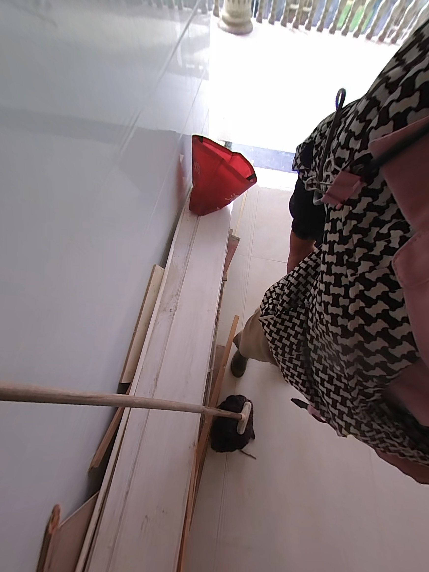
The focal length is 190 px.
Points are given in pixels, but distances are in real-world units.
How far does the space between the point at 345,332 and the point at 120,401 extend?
0.470 m

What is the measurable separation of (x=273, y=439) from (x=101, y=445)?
2.978 feet

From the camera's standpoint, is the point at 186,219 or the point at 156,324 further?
the point at 186,219

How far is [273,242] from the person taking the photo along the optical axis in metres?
1.520

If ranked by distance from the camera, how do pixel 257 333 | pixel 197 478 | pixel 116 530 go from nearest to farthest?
pixel 257 333
pixel 116 530
pixel 197 478

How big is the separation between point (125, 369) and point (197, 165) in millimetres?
1209

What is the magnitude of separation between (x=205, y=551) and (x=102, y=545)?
638mm

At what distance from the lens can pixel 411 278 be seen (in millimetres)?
119

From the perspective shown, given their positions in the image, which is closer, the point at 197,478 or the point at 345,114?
the point at 345,114

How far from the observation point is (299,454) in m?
1.078

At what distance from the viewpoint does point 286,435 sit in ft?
3.588

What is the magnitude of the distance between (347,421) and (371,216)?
0.836ft

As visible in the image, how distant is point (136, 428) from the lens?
0.747 m

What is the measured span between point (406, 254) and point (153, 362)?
0.903 meters

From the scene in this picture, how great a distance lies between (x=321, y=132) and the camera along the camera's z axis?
0.266m

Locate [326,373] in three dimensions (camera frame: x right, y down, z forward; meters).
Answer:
(0.161, 0.126, 0.270)

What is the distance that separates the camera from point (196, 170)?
121.2cm

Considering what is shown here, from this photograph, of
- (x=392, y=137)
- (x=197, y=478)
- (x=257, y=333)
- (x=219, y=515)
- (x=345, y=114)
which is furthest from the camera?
(x=219, y=515)

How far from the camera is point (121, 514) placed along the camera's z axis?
2.086 feet

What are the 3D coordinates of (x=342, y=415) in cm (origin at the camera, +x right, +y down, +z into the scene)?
(16.9, 17.1, 24.8)

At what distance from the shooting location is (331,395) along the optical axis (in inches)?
10.31

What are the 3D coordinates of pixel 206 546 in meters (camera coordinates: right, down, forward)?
(-0.040, 1.289, 0.930)

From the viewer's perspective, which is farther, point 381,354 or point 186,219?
point 186,219
